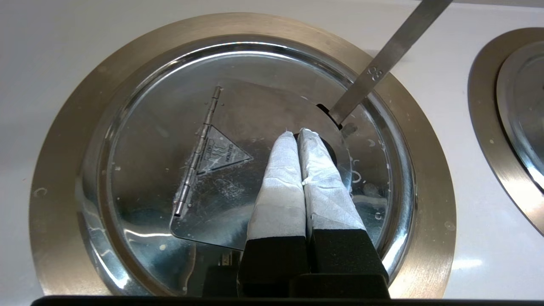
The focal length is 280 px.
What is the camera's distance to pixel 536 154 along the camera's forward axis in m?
0.241

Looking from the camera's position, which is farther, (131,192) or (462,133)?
(462,133)

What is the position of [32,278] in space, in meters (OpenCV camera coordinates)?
(-0.139, 0.070, 0.159)

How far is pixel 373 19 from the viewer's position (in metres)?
0.292

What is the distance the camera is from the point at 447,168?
0.743 ft

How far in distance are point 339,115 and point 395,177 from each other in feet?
0.216

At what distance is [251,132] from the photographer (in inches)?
8.54

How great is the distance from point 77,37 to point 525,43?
45.7cm

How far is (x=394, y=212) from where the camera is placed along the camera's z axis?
20.5 cm

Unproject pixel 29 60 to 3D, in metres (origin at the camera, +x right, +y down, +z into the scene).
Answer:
(-0.192, -0.077, 0.217)

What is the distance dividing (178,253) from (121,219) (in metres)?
0.043

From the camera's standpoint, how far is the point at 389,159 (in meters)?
0.224

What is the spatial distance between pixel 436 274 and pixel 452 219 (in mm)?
46

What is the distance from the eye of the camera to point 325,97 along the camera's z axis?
0.240m

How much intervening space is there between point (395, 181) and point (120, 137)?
0.688 feet

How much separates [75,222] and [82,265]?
2.7cm

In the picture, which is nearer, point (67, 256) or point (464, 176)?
point (67, 256)

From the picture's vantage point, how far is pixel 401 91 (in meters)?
0.253

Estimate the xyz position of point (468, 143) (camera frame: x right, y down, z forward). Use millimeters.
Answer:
(175, -12, 243)

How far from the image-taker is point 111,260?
0.165 metres
